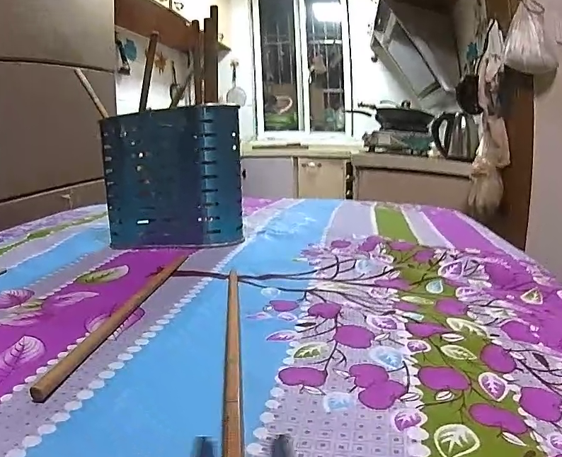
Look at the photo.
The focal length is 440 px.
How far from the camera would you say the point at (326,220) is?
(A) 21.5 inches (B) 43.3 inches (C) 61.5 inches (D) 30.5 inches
A
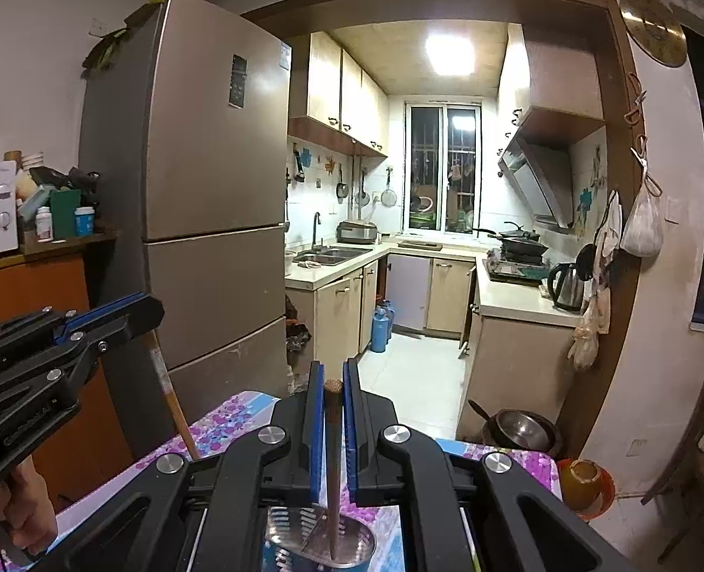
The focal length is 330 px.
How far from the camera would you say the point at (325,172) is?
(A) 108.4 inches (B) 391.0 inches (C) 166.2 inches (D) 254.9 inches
A
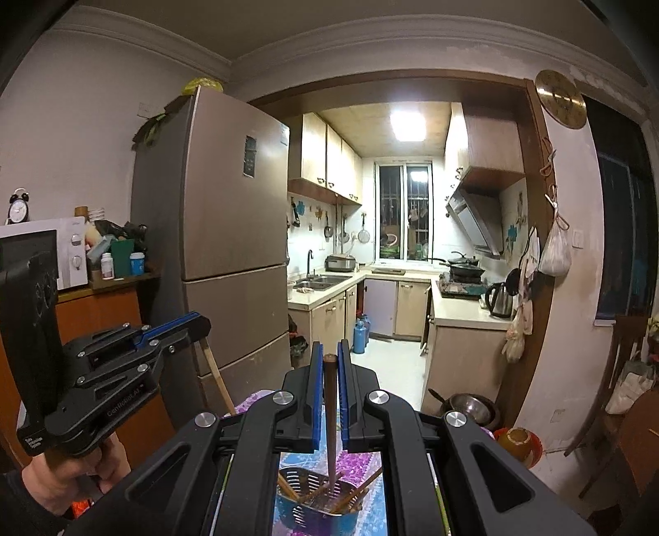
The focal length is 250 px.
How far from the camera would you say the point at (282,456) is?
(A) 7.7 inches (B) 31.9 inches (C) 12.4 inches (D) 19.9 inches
D
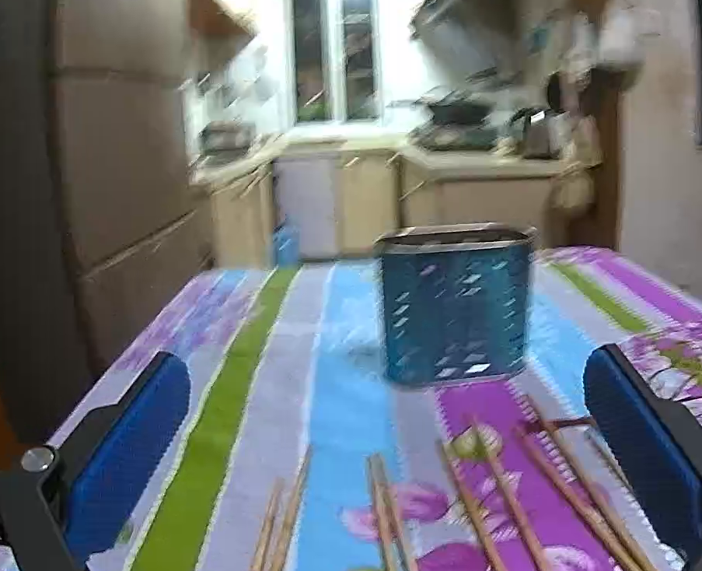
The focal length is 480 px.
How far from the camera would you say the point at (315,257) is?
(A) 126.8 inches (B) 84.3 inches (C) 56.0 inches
A
